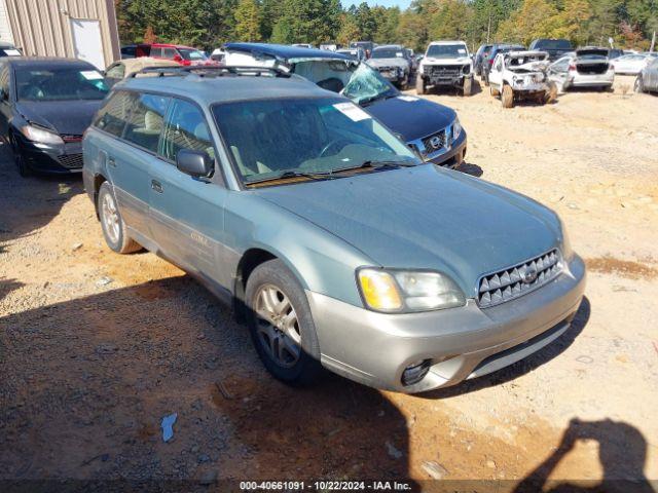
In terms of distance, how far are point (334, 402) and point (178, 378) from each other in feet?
3.24

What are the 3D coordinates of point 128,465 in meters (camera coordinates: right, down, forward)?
(-0.98, 1.07, 2.70)

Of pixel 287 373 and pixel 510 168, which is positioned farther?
pixel 510 168

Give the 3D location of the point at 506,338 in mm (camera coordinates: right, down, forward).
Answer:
(862, 447, 2701)

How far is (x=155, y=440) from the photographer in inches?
113

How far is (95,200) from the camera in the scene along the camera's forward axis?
5480mm

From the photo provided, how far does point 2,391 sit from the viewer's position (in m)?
3.26

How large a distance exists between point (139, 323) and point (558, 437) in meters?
2.88

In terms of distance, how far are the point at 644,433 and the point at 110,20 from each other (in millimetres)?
22875

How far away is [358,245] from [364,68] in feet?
20.1

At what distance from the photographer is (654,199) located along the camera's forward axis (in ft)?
22.7

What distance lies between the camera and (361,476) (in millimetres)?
2619

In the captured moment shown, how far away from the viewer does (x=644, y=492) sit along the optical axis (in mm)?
2521

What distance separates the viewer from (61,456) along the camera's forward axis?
2.76 metres

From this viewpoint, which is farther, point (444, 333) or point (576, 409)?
point (576, 409)

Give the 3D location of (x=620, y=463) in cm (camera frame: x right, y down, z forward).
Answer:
(141, 106, 270)

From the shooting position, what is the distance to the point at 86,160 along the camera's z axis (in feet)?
18.1

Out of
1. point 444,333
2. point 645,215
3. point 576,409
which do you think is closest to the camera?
point 444,333

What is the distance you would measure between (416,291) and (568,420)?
1.19 metres

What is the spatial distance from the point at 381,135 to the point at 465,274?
6.37 feet

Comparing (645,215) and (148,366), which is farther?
(645,215)

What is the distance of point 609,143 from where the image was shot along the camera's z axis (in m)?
11.0

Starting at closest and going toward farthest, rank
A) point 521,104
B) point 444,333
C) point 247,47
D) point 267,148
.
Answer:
point 444,333, point 267,148, point 247,47, point 521,104
